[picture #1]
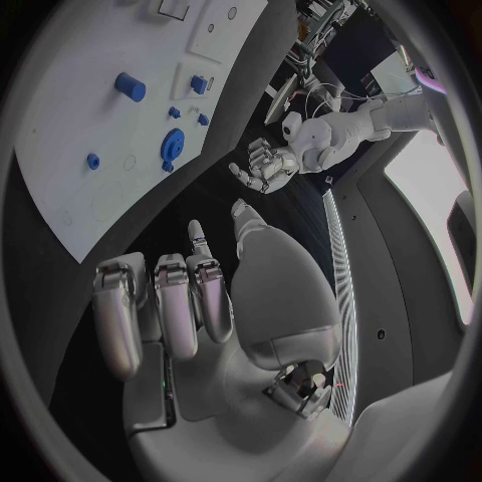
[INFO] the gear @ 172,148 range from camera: 0.23 metres
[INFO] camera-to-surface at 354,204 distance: 1.88 metres
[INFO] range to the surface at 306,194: 2.17 metres
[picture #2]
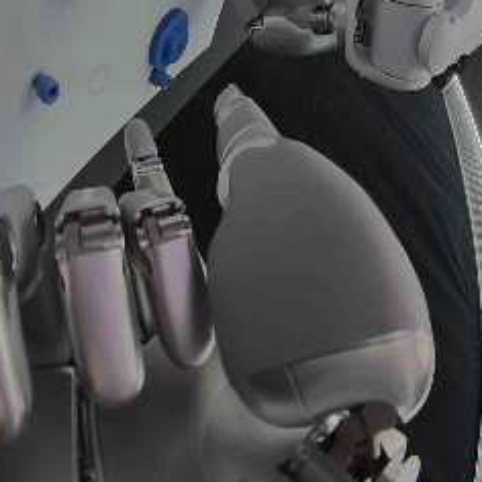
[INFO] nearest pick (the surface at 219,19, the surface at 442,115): the surface at 219,19
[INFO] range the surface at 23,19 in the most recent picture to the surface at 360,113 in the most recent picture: 1.58 metres
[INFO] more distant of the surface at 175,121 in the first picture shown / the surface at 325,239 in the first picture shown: the surface at 325,239 in the first picture shown
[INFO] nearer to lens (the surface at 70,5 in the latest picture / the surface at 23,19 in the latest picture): the surface at 23,19 in the latest picture
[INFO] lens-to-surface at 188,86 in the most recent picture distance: 0.44 metres
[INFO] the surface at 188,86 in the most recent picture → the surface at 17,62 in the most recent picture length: 0.37 metres
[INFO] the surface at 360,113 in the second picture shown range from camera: 1.38 metres
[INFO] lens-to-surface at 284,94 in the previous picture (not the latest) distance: 1.16 metres
